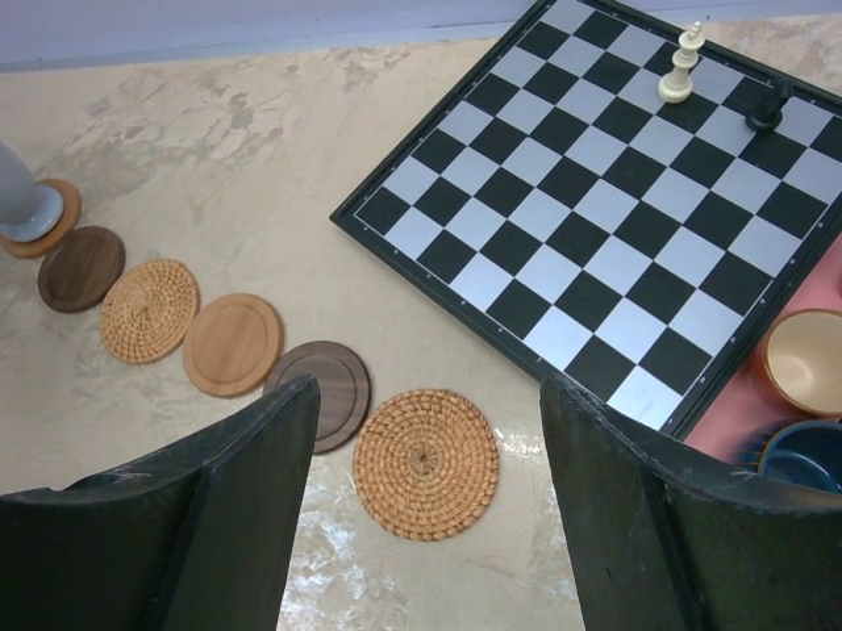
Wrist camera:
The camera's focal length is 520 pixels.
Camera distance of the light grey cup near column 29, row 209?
Approximately 19.4 inches.
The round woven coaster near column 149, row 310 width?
Approximately 3.8 inches.
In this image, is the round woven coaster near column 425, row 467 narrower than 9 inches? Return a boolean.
True
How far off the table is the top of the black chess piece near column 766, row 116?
Approximately 2.3 inches.
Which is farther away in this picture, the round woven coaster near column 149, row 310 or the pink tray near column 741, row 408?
The round woven coaster.
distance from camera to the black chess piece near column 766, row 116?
Approximately 14.9 inches.
